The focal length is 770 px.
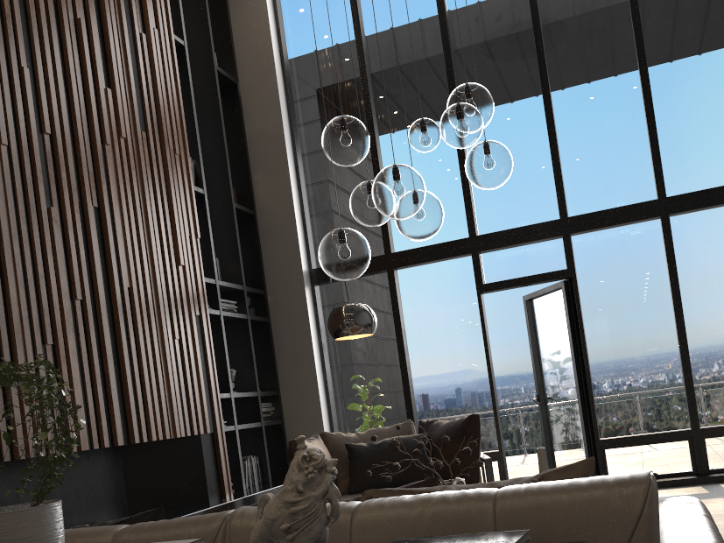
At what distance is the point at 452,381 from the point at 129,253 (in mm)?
3345

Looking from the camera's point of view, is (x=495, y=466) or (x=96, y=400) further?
(x=495, y=466)

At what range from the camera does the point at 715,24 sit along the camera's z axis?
23.0 ft

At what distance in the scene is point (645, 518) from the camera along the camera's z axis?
4.68 ft

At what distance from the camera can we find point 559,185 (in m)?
7.18

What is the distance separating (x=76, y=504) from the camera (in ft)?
16.8

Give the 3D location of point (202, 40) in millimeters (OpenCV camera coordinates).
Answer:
(-1534, -2193, 7903)

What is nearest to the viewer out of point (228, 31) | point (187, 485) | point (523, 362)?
point (187, 485)

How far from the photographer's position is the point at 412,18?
8.00 metres

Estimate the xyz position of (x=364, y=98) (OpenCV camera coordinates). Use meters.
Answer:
(0.03, -1.68, 7.96)

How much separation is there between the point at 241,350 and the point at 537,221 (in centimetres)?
306

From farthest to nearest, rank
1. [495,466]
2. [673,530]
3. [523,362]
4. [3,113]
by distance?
[523,362], [495,466], [3,113], [673,530]

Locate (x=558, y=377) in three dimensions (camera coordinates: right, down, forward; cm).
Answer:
(193, 103, 737)

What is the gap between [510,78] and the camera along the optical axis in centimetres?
758

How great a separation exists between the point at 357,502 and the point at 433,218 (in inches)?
81.5

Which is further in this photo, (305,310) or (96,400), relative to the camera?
(305,310)

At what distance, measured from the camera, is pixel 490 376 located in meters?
7.16

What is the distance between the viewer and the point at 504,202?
24.4 feet

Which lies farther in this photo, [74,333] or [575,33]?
[575,33]

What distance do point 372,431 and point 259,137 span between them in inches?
140

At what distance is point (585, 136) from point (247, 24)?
3.60m

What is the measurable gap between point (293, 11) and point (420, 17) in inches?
54.6

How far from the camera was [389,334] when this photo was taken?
7669 mm
